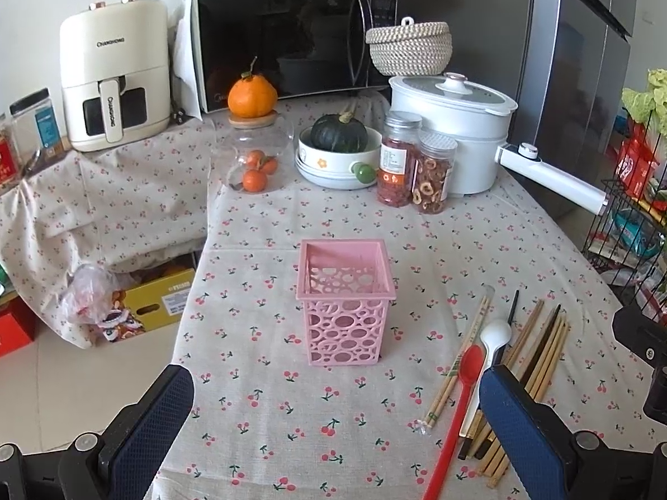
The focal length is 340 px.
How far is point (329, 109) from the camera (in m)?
0.755
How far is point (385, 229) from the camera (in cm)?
51.0
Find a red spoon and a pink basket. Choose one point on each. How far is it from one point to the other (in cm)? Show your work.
Red spoon: at (474, 357), depth ≈ 32.7 cm
Pink basket: at (335, 325), depth ≈ 29.0 cm
Difference in the image plane ≈ 15.0 cm
Depth difference = 32.7 − 29.0 = 3.7 cm
Total distance = √(difference in the image plane² + depth difference²) = √(15.0² + 3.7²) = 15.4 cm
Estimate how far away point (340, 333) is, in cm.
29.8
